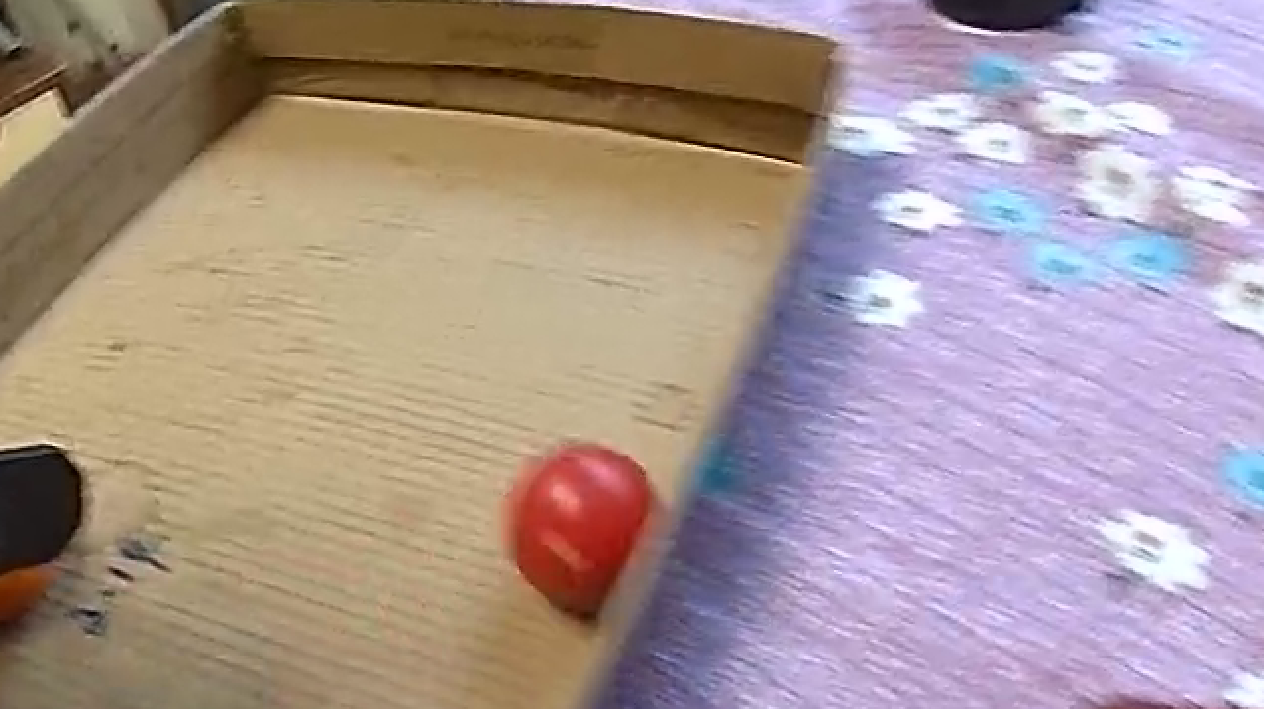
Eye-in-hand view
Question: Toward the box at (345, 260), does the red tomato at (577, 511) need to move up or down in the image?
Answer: up

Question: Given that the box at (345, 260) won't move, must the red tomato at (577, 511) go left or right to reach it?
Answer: left

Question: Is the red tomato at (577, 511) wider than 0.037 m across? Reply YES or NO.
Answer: NO

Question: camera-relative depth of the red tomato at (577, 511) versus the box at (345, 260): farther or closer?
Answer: closer

